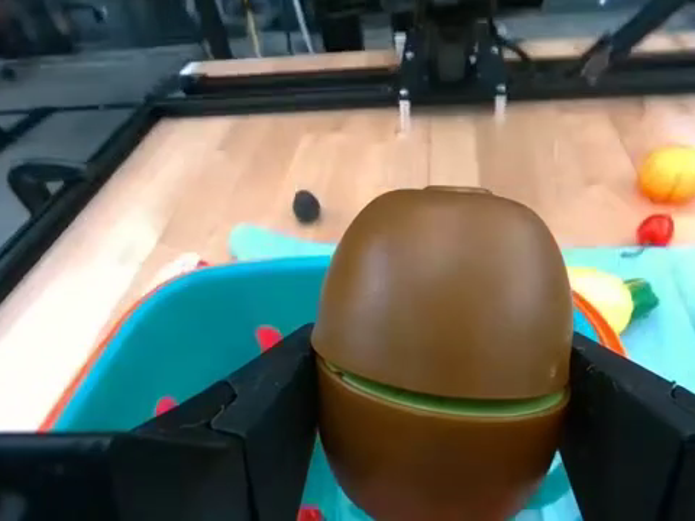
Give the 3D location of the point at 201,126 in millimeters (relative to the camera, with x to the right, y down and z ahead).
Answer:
(-173, -161, 584)

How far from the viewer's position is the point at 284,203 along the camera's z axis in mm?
445

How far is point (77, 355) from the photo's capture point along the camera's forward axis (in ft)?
1.14

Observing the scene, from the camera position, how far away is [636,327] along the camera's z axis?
0.927 feet

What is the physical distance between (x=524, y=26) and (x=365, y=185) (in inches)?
17.16

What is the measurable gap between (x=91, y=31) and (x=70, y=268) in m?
3.85

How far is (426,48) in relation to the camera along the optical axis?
572mm

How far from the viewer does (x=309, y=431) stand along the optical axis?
88 millimetres

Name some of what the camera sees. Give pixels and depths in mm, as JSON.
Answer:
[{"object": "kiwi", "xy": [442, 348], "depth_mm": 74}]

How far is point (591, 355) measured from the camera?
81mm

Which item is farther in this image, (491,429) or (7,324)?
(7,324)

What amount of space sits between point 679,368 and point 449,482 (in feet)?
0.85

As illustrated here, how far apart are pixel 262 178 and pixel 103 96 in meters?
3.06

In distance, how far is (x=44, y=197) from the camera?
1.622 feet

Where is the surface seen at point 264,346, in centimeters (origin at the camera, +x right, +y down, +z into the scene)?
(-4.5, 4.8, 26.4)

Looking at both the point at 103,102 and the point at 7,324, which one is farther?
the point at 103,102

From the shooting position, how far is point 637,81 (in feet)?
1.60

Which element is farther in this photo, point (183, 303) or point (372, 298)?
point (183, 303)
